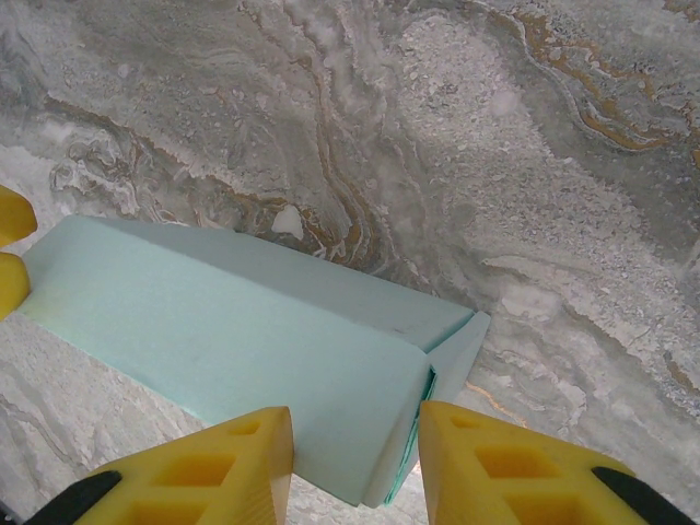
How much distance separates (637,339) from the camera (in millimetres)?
175

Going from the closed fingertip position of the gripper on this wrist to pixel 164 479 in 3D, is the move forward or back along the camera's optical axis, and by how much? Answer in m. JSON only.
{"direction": "back", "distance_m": 0.028}

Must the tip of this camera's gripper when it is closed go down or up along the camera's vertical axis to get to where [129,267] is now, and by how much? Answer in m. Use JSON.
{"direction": "up", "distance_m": 0.034}

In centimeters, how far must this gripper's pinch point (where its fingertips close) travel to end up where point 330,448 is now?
1.4

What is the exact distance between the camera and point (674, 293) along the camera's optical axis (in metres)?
0.17

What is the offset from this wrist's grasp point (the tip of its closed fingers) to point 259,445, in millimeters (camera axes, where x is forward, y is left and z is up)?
(-21, 17, 4)

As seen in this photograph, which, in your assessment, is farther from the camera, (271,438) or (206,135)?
(206,135)

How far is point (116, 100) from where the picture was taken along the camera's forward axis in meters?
0.30

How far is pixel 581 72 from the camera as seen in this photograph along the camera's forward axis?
0.606 feet

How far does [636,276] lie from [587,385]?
0.166 ft

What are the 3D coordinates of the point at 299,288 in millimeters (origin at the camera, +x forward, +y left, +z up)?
(146, 18, -9)

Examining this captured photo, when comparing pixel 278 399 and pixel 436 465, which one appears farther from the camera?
pixel 278 399

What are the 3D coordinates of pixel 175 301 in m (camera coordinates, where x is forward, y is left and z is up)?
(0.137, 0.057, -0.012)

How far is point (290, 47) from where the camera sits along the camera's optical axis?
0.25 metres

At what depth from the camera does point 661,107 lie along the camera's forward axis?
173 millimetres

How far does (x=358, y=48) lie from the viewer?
22.8 centimetres

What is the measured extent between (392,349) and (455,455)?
0.05m

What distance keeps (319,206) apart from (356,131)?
44 mm

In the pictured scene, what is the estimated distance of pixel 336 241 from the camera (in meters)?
0.23

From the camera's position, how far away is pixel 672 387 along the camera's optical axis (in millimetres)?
170

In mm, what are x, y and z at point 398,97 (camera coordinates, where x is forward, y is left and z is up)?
(219, -24, 85)

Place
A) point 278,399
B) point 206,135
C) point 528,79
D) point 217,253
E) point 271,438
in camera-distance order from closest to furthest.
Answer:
1. point 271,438
2. point 278,399
3. point 217,253
4. point 528,79
5. point 206,135

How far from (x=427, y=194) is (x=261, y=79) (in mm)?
125

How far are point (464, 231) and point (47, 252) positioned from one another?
0.574ft

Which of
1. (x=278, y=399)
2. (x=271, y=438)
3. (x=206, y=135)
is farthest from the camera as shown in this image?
(x=206, y=135)

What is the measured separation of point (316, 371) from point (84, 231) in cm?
11.4
